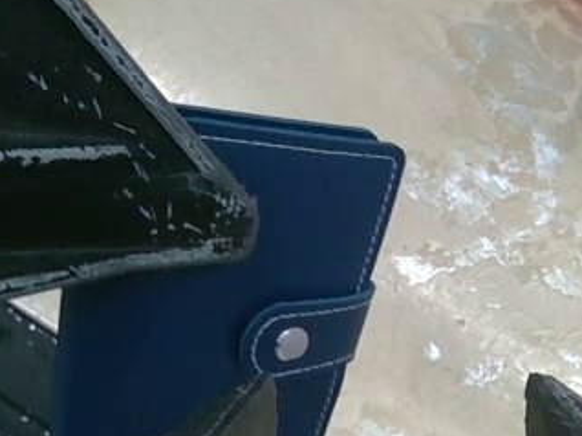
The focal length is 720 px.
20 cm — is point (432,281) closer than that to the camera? no
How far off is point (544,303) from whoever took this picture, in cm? 39.1
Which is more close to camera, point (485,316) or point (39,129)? point (39,129)
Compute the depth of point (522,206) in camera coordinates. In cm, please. 40.0
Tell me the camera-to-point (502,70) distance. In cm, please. 41.2
